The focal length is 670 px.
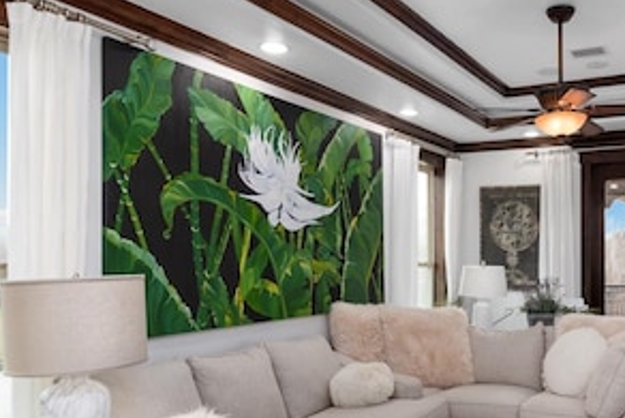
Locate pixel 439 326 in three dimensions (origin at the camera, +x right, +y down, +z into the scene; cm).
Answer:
(89, 82, 449)

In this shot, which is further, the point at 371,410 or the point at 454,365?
the point at 454,365

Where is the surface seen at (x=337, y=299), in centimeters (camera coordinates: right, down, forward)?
(19, 66, 483)

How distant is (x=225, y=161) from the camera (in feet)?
13.0

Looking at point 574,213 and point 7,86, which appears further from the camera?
point 574,213

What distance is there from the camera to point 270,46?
3.90 metres

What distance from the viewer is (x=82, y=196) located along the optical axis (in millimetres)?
3068

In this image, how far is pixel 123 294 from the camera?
2413 mm

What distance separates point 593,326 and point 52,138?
127 inches

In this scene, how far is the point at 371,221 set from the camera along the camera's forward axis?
525 centimetres

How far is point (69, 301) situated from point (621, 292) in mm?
5228

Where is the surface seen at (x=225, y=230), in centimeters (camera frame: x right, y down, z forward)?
(-47, 13, 392)

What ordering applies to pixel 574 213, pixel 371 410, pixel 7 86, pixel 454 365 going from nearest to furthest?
pixel 7 86
pixel 371 410
pixel 454 365
pixel 574 213

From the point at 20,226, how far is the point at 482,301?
413cm

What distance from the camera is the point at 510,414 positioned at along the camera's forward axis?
12.4 feet

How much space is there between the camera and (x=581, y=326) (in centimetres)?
411

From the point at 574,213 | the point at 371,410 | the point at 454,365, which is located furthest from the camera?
the point at 574,213

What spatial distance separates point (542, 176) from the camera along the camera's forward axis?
6297 millimetres

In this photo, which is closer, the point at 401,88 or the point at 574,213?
the point at 401,88

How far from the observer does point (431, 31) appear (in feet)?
13.0

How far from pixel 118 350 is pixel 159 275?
1150mm

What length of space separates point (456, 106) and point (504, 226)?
5.74 ft

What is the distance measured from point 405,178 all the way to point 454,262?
148cm
